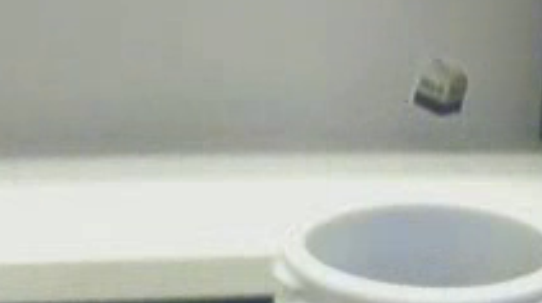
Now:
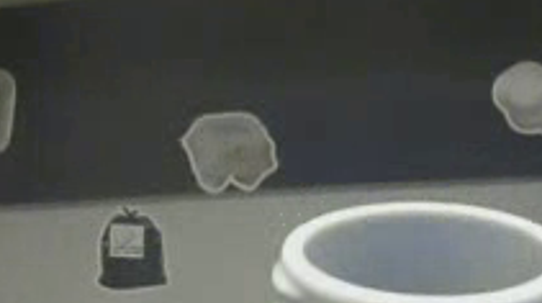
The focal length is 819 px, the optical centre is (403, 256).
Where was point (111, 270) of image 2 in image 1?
out of view
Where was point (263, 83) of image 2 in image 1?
out of view
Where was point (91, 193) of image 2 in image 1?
out of view
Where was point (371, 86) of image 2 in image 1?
out of view
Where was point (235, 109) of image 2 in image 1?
out of view
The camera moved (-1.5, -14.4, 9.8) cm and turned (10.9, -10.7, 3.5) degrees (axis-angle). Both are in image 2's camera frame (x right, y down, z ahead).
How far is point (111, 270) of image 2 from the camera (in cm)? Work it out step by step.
Same point in image 1: out of view, so can't triangulate
Depth by eye ≈ 39.4 cm
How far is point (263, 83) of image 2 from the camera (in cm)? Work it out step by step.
Same point in image 1: out of view, so can't triangulate
Depth by eye ≈ 39.0 cm
